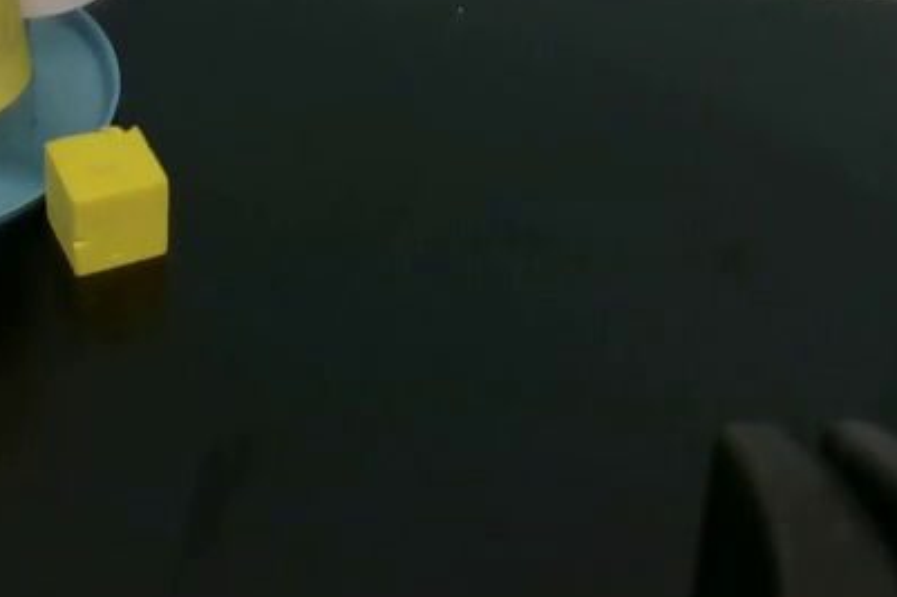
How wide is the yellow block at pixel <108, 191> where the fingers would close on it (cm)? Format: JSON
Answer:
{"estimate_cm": 4.1}
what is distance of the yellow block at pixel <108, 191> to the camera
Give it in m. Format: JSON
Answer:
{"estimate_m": 0.432}
